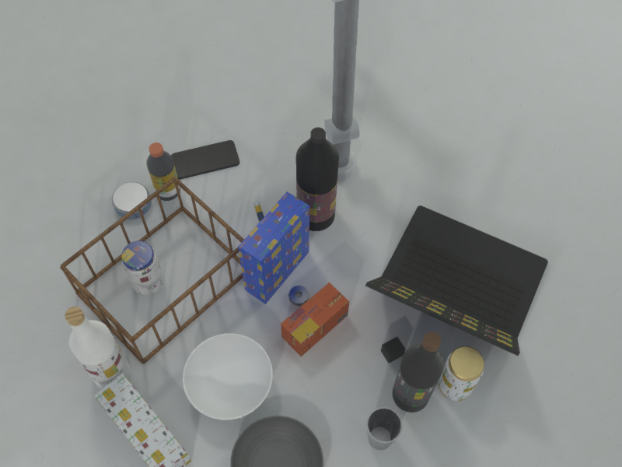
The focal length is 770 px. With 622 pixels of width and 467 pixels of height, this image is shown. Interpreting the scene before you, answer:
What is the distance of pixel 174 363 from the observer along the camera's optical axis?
1603 millimetres

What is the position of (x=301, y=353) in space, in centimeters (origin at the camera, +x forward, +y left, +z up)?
(159.6, 2.0, -24.8)

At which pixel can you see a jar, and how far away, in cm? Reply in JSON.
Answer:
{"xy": [461, 373], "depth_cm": 145.9}

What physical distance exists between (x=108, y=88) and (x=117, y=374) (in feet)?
2.572

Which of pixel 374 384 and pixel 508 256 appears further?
pixel 508 256

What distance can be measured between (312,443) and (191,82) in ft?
3.176

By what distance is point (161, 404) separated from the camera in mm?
1560

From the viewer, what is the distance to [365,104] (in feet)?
6.350

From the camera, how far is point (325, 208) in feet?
5.513

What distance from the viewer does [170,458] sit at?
1.438 m

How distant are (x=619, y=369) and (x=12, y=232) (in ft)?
4.435

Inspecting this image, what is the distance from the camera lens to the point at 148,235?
1738 mm

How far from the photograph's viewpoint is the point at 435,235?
1.742 metres

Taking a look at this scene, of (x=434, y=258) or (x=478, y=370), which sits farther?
(x=434, y=258)

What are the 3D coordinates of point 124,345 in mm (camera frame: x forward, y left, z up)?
(1613, 388, -233)

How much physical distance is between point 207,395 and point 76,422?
10.41 inches

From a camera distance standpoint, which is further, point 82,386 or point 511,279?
point 511,279

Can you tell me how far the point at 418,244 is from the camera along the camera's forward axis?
173.0cm
